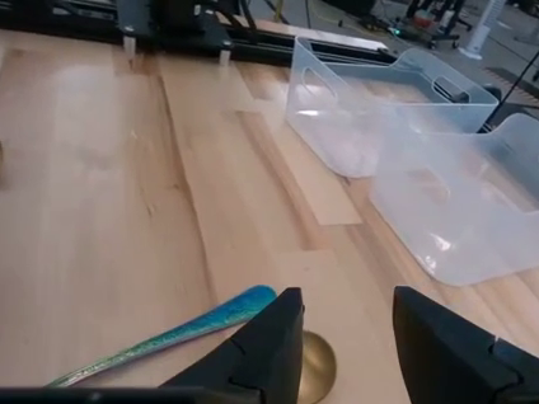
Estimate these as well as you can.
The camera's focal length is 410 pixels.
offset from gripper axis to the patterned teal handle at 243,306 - left by 2 in / down by 3 in
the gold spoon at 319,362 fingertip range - 5 in
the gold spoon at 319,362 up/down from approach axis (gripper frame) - down by 3 in
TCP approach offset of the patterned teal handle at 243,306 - 5 in
